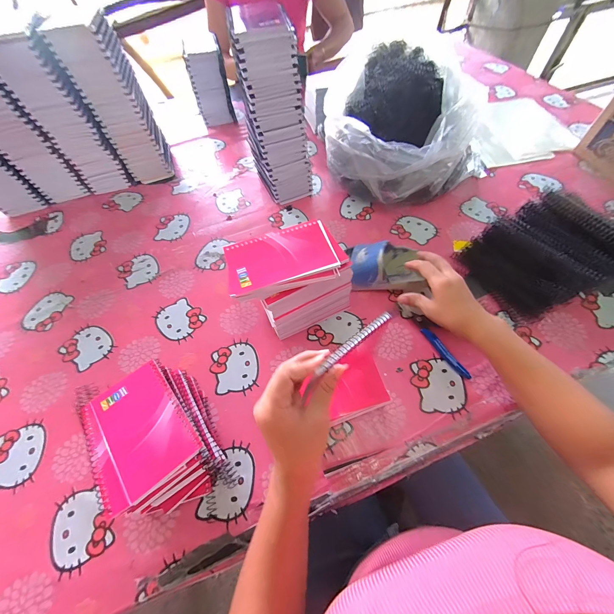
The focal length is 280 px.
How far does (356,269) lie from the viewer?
1.540ft

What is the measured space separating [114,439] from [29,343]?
0.332 m

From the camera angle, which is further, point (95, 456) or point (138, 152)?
point (138, 152)

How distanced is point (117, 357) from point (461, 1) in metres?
2.607

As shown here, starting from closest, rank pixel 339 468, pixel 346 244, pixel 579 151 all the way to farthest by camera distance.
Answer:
pixel 339 468 → pixel 346 244 → pixel 579 151

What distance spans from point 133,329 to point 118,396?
184 mm

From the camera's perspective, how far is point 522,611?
0.530 ft

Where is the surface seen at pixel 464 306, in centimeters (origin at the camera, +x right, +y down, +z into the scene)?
(20.9, -0.1, 37.0)

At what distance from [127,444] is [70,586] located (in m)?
0.183

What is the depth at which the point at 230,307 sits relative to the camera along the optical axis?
495 millimetres

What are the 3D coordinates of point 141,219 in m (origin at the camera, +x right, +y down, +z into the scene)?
(-0.374, -0.197, 0.630)

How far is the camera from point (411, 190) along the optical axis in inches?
21.72

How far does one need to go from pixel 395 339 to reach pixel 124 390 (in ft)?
1.250

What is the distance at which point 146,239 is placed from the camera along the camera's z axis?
23.46 inches

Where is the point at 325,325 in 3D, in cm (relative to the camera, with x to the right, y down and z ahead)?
(3.0, 3.1, 46.6)

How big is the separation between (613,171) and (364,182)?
22.19 inches

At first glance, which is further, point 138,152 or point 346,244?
point 138,152

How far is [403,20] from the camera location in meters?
1.532

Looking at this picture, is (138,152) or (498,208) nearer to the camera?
(498,208)

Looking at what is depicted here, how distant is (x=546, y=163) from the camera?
64.7cm

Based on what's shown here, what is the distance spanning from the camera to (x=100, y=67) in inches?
20.70

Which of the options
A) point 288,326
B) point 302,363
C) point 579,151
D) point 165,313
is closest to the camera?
point 302,363

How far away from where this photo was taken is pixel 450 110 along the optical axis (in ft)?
1.601
